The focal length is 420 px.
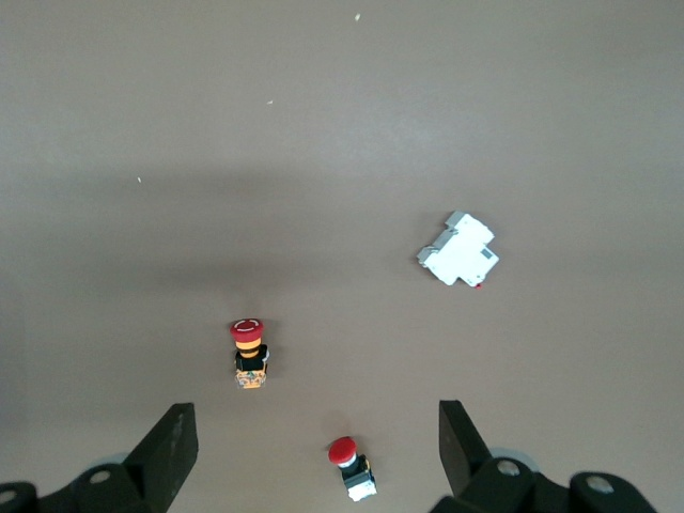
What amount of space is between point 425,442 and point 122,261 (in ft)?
1.476

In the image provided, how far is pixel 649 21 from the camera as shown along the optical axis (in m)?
0.455

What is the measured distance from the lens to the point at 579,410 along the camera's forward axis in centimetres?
56.7

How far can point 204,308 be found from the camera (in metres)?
0.492

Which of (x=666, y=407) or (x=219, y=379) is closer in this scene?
(x=219, y=379)

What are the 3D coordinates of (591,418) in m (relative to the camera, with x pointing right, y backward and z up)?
(0.345, -0.572, -0.224)

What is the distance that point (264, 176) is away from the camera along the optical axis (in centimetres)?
46.3

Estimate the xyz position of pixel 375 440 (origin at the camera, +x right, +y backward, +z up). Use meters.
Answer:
(0.042, -0.552, -0.245)

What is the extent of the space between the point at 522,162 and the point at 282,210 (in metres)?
0.284

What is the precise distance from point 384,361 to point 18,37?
52.9 cm

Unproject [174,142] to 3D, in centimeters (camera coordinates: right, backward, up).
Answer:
(-18.4, -44.7, 12.6)

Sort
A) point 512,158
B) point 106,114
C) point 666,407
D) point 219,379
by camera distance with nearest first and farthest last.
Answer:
point 106,114, point 512,158, point 219,379, point 666,407

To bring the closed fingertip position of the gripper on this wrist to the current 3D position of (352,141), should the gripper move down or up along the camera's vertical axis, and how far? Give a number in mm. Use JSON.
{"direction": "up", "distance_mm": 190}

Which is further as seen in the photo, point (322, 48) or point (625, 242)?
point (625, 242)

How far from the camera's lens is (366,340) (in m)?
0.518

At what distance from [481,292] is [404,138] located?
8.32 inches

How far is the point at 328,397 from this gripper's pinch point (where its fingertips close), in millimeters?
387

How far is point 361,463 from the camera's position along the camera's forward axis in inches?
21.30

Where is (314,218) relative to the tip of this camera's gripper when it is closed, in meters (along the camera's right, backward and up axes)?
(-0.023, -0.315, 0.106)

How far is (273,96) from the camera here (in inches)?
17.51

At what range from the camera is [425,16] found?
438 mm

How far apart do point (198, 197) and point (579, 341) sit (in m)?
0.513

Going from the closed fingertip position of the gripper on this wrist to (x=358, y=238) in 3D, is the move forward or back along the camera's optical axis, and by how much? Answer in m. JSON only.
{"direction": "forward", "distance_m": 0.324}

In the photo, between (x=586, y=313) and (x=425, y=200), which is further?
(x=586, y=313)

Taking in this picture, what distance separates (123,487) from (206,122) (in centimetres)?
41.3

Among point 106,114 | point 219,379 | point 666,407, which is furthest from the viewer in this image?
point 666,407

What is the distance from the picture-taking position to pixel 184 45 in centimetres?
42.6
